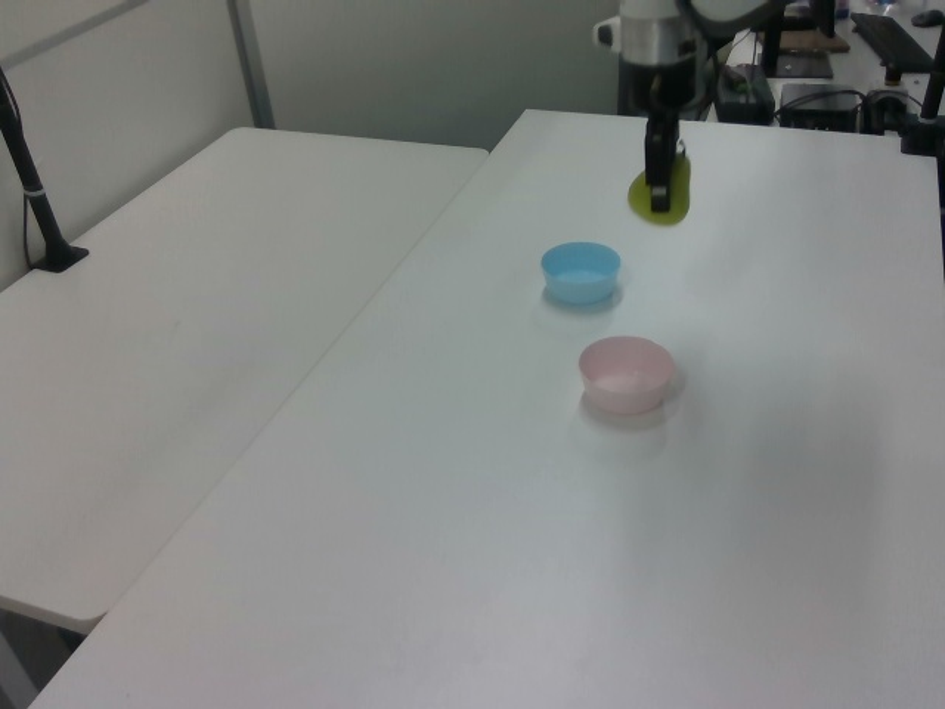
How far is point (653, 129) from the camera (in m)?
1.01
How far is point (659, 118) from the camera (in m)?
1.00
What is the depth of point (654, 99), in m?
0.99
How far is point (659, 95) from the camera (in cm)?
99.0
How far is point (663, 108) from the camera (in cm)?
99.8
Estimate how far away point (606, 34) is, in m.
1.02
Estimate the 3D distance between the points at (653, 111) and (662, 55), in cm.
6.5
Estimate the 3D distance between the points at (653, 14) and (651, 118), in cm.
11.6
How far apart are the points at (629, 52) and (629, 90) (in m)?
0.05
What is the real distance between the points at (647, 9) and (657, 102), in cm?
10.2
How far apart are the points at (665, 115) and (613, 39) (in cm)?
10.3
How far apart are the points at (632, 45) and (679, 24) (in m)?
0.05
